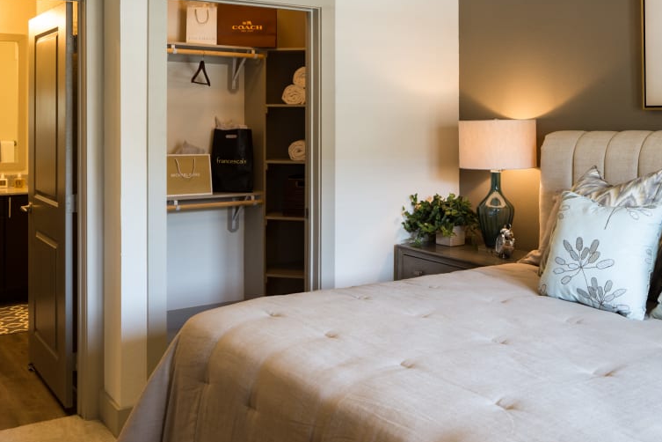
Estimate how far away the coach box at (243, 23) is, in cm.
466.4
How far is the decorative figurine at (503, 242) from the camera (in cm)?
376.6
